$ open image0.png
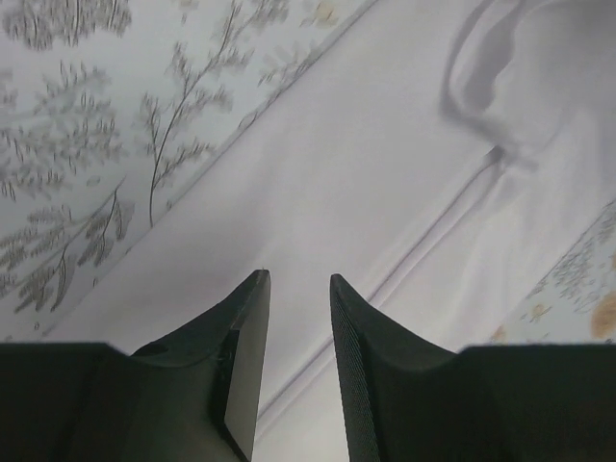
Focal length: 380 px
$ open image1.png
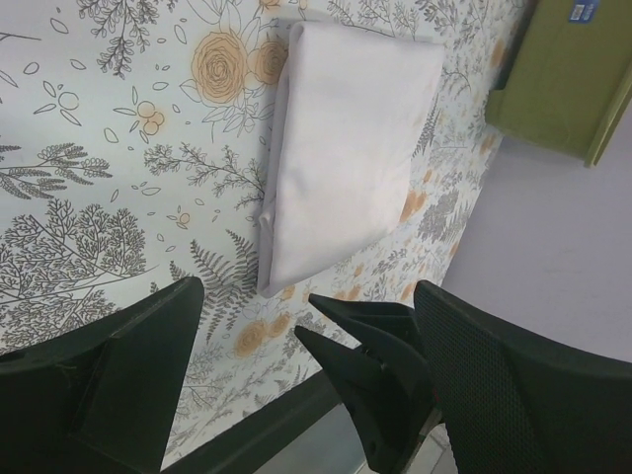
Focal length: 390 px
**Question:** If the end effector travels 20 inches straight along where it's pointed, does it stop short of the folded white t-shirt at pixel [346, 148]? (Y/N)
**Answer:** N

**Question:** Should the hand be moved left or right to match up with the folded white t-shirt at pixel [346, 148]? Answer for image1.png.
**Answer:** right

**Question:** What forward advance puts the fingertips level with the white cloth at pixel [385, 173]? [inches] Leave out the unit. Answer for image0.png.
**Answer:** 3.2

